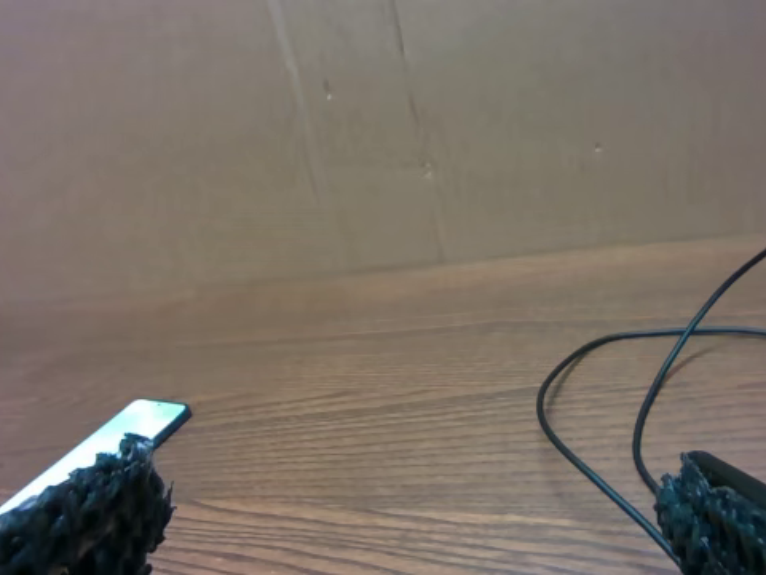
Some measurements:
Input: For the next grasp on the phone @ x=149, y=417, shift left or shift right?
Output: Left
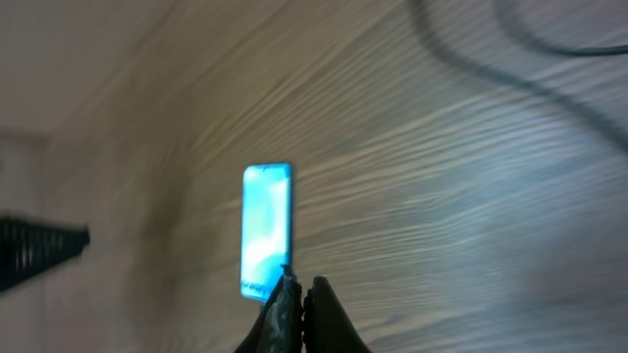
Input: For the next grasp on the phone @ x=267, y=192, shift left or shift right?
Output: Left
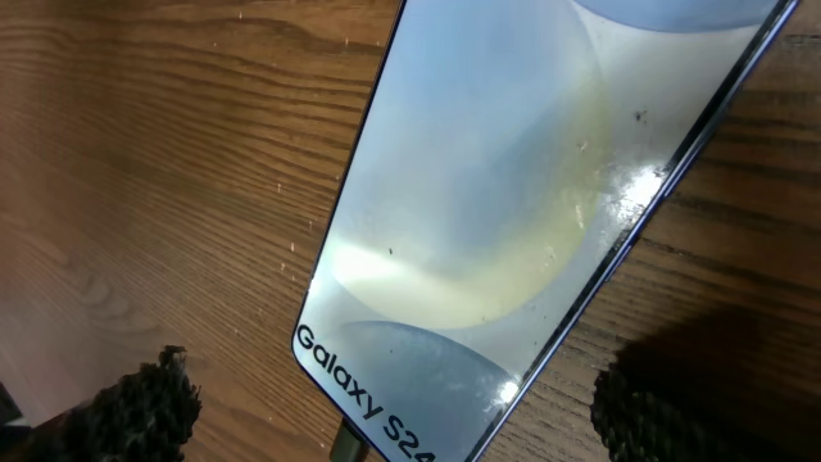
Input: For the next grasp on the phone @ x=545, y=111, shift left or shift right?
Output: Right
